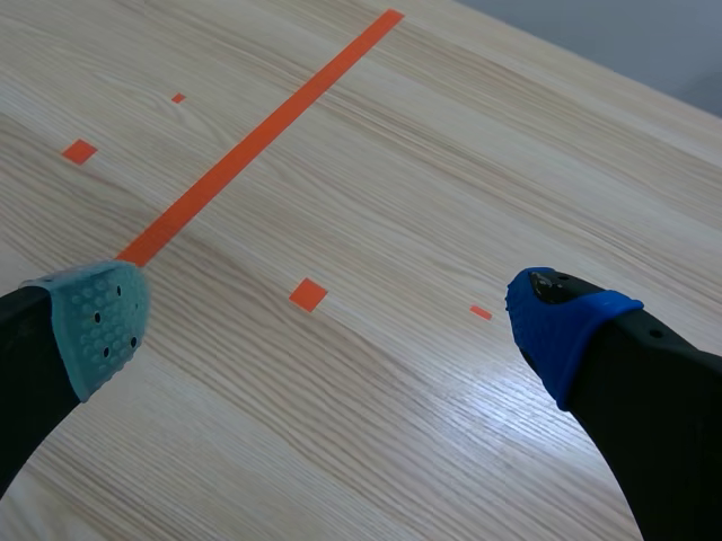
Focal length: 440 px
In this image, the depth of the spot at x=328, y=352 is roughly 28.7 centimetres.
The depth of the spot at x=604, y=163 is 39.6 centimetres.
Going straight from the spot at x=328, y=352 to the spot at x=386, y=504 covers 9.6 centimetres.
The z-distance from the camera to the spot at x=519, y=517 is 25.5 centimetres.
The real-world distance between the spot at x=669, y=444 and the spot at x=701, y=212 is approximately 40.7 centimetres.
